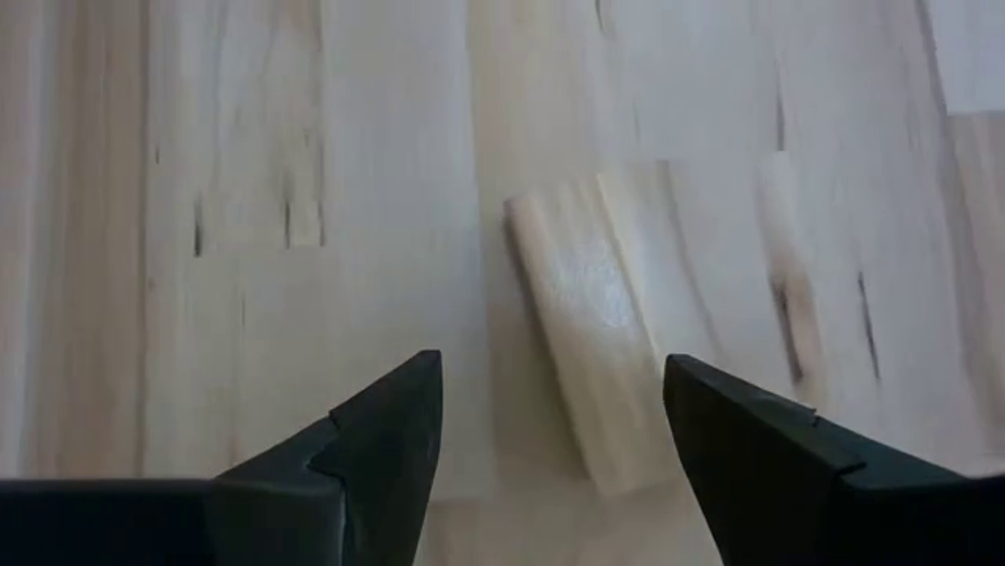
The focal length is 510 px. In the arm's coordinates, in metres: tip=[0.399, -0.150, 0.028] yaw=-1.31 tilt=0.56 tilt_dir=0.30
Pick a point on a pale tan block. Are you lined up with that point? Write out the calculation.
Pale tan block: at (605, 329)
Going straight down, the gripper lands at: (551, 377)
Gap right in the picture ≈ 0.015 m
Gap up in the picture ≈ 0.013 m
Picture right, in the arm's axes = (cos(yaw), sin(yaw)) = (cos(-1.31), sin(-1.31)) = (0.258, -0.966)
Picture up, in the arm's axes = (-sin(yaw), cos(yaw)) = (0.966, 0.258)
Move = gap right × picture right + gap up × picture up = 0.015 × (0.258, -0.966) + 0.013 × (0.966, 0.258) = (0.016, -0.011) m
Target = tip + move = (0.399, -0.150) + (0.016, -0.011) = (0.415, -0.161) m
Distance to move = √(0.016² + (-0.011)²) = 0.019 m
Lined up (within 0.02 m)? 0.019 < 0.02, so yes
